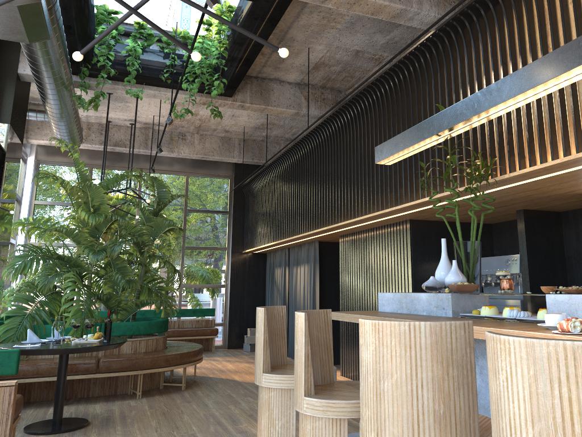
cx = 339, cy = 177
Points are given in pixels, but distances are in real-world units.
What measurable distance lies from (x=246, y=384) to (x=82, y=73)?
4556mm

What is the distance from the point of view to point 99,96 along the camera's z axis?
6.10 metres

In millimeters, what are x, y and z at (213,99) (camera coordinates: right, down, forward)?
(-1861, -1156, 7462)

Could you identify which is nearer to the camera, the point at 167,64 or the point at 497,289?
the point at 497,289

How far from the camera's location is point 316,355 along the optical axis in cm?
284

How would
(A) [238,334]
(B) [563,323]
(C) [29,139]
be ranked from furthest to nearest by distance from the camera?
(A) [238,334]
(C) [29,139]
(B) [563,323]

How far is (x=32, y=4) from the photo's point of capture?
12.7ft

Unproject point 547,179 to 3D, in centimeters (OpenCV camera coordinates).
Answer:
(157, 1, 380)

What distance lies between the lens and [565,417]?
1.12 metres

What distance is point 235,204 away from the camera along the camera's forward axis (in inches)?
447

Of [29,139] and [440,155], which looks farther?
[29,139]

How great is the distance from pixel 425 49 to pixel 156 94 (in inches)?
167

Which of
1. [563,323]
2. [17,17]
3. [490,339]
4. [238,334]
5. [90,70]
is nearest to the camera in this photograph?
[490,339]

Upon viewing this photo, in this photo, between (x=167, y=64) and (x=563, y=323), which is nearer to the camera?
(x=563, y=323)

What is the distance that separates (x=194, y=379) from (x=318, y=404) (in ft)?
17.3

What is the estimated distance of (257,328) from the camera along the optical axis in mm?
3328

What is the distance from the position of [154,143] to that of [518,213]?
24.9 feet

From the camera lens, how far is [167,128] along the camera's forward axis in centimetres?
1031

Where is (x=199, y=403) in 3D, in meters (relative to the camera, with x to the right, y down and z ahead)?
(-1.55, 2.50, 5.60)

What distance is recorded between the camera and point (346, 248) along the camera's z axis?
24.5 feet

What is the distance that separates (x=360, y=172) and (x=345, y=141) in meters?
0.63

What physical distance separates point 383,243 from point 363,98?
186cm

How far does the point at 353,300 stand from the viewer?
7138 millimetres
